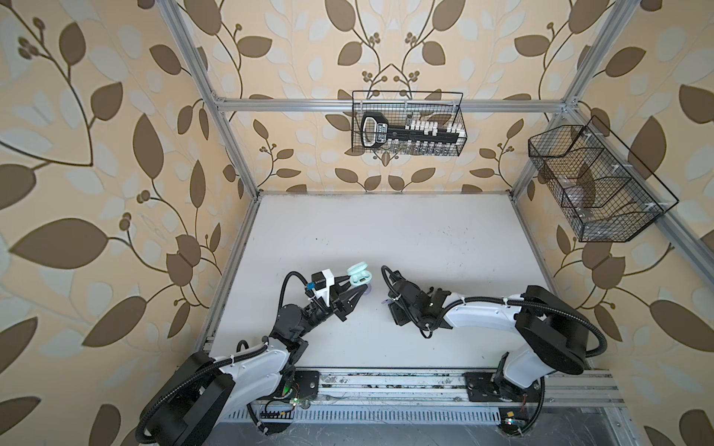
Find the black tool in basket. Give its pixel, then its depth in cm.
(376, 131), 84.8 cm
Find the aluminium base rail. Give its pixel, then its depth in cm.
(394, 397), 74.2 cm
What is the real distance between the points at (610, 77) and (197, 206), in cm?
129.6
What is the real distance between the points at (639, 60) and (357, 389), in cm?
113.3
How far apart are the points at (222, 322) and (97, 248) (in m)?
0.427
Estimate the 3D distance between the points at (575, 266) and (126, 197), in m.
1.291
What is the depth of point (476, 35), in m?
0.788
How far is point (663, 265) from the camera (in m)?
0.646
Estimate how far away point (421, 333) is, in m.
0.759
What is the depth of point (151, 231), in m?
0.691
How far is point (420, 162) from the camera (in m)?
1.141
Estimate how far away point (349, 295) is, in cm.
67.5
